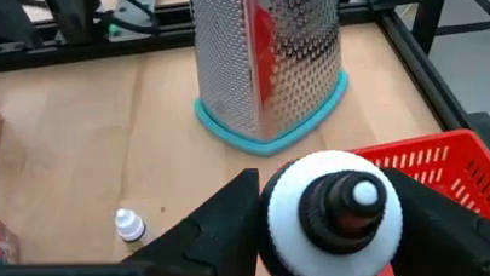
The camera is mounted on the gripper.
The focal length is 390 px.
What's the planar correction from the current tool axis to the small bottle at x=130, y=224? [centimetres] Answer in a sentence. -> The alignment correction needed for the small bottle at x=130, y=224 in the end effector's frame is 11.6 cm left and 11.2 cm down.
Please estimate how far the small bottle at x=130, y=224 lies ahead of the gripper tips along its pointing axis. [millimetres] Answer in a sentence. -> Counting only the direction the gripper points, the small bottle at x=130, y=224 is ahead of the jaw tips by 134 mm.
